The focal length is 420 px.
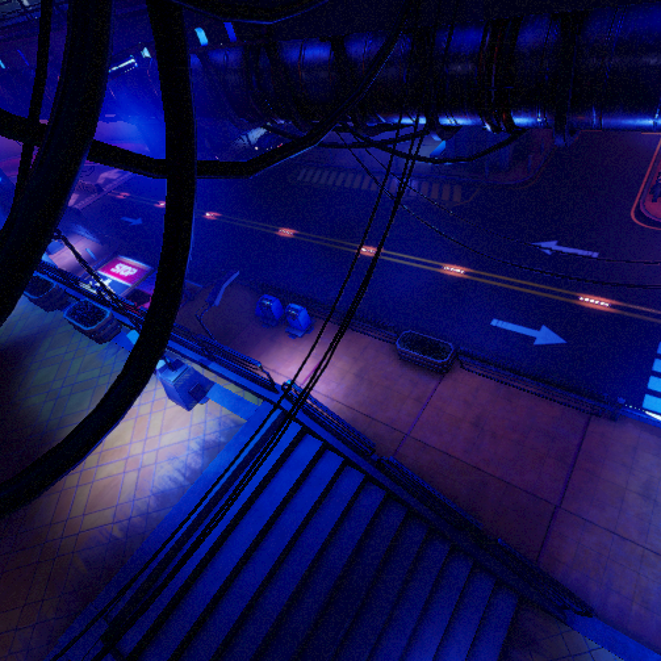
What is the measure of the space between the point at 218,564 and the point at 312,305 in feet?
43.1

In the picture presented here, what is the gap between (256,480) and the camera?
10796mm

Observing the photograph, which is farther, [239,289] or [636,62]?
[239,289]

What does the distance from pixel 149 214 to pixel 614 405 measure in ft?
108

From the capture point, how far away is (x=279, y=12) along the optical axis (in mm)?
2960

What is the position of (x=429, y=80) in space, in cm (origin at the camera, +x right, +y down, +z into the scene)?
(149, -376, 617)

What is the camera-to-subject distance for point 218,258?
2649 cm

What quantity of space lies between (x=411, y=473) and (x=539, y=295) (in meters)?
11.8

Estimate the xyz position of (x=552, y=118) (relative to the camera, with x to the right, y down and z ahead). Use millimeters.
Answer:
(3184, -3030, 5799)

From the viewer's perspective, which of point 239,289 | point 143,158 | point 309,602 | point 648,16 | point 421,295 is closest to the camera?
point 143,158

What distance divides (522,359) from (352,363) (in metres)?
6.70

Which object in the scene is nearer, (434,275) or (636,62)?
(636,62)

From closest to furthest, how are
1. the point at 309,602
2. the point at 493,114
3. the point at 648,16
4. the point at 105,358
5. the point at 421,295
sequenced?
the point at 648,16 → the point at 493,114 → the point at 309,602 → the point at 105,358 → the point at 421,295

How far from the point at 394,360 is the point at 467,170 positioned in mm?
15367

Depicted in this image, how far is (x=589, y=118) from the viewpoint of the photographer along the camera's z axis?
18.1 ft

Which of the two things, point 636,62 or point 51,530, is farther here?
point 51,530

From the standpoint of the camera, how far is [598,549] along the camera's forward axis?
11.1m

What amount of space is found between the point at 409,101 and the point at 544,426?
1144 cm

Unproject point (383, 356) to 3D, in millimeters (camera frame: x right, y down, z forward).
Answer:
(2232, 1081, 17524)

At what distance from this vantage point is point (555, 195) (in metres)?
22.3

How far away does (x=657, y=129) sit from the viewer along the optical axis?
5266 mm

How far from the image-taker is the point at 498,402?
1475cm

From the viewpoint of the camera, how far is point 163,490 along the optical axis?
10865mm
